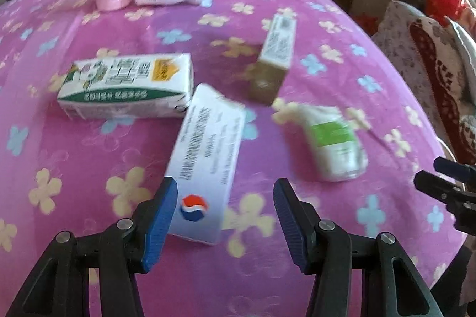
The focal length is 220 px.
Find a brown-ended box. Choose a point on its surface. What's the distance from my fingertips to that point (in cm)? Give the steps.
Where the fingertips would meet: at (224, 188), depth ≈ 13.1 cm
Brown-ended box: at (274, 59), depth ≈ 17.5 cm
Ahead = object depth − fingertip depth = 17.5 − 13.1 = 4.4 cm
Right of the fingertips ≈ 4.2 cm
Down from the fingertips ≈ -9.6 cm
Total distance = √(ahead² + right² + down²) = √(4.4² + 4.2² + (-9.6)²) = 11.4 cm
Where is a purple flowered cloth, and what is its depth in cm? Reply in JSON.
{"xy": [86, 155], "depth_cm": 16.0}
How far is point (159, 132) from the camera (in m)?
0.181
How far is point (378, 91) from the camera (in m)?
0.259
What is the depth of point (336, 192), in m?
0.170
